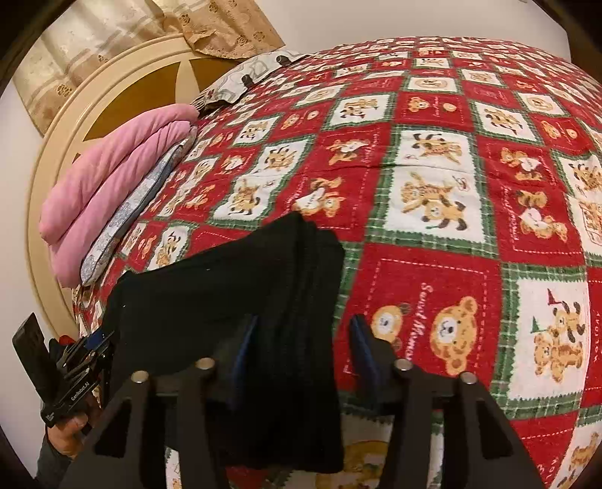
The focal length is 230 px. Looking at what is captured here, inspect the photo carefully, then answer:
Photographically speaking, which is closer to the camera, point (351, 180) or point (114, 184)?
point (351, 180)

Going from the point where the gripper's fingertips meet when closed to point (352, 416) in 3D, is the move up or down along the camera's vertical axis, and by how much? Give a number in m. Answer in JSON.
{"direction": "down", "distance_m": 0.042}

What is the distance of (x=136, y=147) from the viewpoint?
40.6 cm

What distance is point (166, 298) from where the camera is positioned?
17.0 cm

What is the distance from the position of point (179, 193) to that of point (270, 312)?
1.075 ft

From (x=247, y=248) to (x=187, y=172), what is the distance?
0.35 meters

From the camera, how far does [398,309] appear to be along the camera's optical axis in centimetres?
11.4

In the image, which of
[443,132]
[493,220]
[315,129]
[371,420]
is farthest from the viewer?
[315,129]

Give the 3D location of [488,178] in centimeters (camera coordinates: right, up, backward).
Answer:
(14.5, 6.3, -13.0)

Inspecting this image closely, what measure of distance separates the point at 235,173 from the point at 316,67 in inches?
22.27

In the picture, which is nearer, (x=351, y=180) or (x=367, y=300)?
(x=367, y=300)

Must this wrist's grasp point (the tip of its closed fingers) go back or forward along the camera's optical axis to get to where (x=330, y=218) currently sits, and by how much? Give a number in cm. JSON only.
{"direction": "forward", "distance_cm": 3.8}

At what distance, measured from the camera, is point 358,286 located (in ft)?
0.43

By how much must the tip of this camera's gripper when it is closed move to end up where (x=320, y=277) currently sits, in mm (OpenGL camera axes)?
(9, 25, -11)

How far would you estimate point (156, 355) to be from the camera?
143mm

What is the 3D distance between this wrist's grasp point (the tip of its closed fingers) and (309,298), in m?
0.01

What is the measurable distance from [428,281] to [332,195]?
0.10 metres

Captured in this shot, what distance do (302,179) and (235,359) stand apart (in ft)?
0.57

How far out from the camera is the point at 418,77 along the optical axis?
25.4cm

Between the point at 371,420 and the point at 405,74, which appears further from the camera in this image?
the point at 405,74

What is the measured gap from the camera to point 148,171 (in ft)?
1.46

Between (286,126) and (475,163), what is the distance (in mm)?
259

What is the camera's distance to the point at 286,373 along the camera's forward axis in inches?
4.42

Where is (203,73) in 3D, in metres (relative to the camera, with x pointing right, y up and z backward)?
(-0.487, 0.906, -0.780)

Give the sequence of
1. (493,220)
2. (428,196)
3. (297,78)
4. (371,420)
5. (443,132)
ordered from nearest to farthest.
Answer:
(371,420)
(493,220)
(428,196)
(443,132)
(297,78)

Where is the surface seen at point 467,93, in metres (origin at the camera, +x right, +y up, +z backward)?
(0.224, 0.226, -0.192)

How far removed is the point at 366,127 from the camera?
217 millimetres
